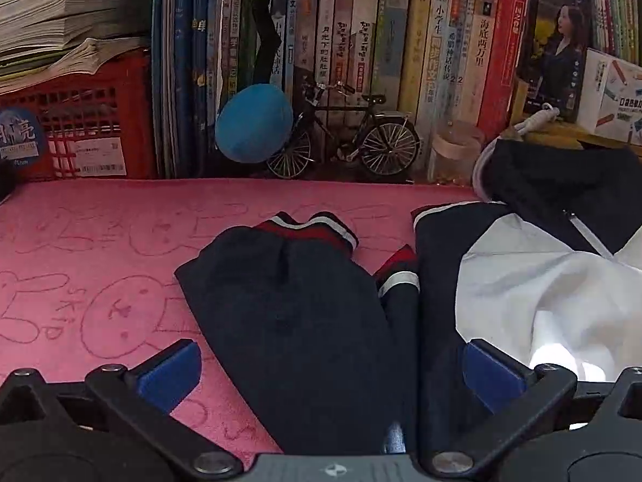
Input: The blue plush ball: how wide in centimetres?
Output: About 8 centimeters
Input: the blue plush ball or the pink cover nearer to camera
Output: The pink cover
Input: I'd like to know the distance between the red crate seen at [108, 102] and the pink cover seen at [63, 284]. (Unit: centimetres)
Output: About 18 centimeters
